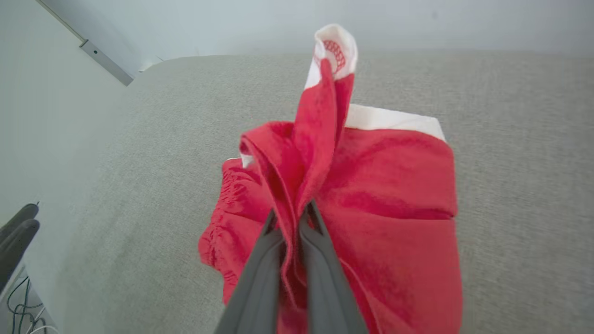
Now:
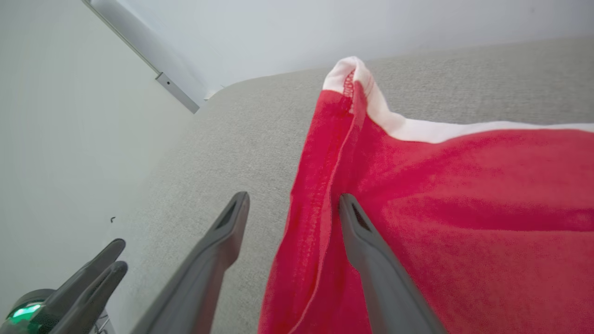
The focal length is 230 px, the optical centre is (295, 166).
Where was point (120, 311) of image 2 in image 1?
[50, 290]
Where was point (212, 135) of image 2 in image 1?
[137, 118]
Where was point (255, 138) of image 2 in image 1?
[176, 123]
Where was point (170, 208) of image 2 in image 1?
[94, 191]
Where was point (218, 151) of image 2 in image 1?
[141, 135]
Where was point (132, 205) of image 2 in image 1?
[56, 188]
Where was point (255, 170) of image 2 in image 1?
[174, 155]
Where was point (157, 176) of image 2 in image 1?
[81, 159]
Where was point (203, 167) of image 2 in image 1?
[126, 151]
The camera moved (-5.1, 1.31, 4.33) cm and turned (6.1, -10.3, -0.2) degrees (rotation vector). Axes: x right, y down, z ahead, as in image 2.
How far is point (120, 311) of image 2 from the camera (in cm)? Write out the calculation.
Match in image 1: (50, 290)
Lens distortion: too large to triangulate
Estimated depth ≈ 25.7 cm
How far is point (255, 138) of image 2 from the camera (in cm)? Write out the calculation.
Match in image 1: (176, 123)
Lens distortion: small
With the camera's turn undone = (176, 123) rotated by (-6.1, 10.3, 0.2) degrees = (226, 150)
Shift in x = 226 - 255 = -29 px
Pixels from centre = 226 - 295 = -69 px
Depth = (focal length × move right - pixels from centre × move ahead) / shift = (230 × (-5.1) - (-69) × 4.33) / (-29) = (-1173 - (-298.77)) / (-29) = -874.23 / (-29) = 30.1 cm
